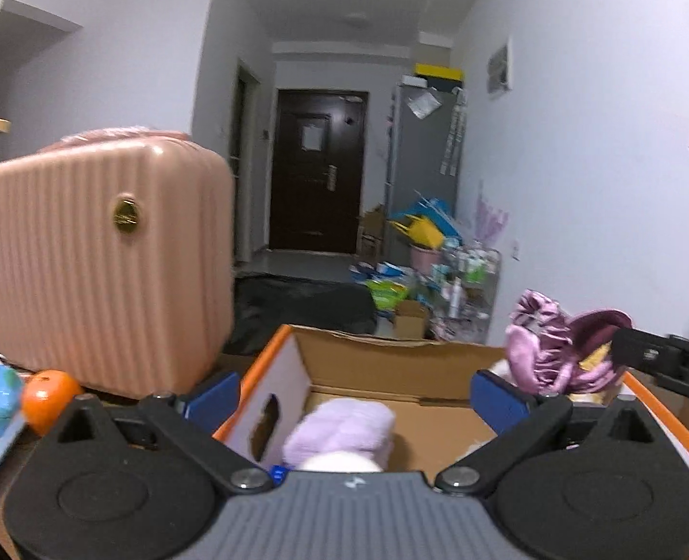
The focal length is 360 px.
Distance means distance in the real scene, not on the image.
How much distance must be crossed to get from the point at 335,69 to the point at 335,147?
1.027 metres

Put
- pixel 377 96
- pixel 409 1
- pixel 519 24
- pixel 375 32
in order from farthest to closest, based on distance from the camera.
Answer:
pixel 377 96, pixel 375 32, pixel 409 1, pixel 519 24

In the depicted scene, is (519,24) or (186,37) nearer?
(519,24)

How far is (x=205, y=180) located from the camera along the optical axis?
0.908 feet

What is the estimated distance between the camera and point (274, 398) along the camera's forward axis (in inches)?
10.23

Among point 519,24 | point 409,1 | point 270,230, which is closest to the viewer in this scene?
point 519,24

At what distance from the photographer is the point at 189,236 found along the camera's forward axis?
0.850 feet

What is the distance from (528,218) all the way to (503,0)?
1.417 m

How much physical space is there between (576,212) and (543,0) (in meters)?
1.046

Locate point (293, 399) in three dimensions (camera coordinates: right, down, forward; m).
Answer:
(-0.044, 0.103, 0.297)

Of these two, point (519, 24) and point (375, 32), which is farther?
point (375, 32)

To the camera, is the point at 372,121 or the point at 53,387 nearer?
the point at 53,387

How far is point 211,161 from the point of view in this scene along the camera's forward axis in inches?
11.63

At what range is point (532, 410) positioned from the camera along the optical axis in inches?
3.59

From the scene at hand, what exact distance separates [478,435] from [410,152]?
2.639 m

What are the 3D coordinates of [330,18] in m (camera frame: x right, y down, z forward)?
(-0.163, -2.692, 3.009)

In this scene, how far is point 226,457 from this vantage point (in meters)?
0.067

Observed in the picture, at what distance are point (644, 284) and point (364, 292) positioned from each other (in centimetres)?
81.1

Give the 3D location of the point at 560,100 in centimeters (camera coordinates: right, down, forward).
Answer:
(85.1, -72.0, 111.9)

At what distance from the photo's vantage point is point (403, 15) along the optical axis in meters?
2.784

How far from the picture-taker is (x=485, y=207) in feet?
6.692

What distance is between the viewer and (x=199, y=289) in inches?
11.18

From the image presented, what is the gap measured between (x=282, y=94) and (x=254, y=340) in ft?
13.106
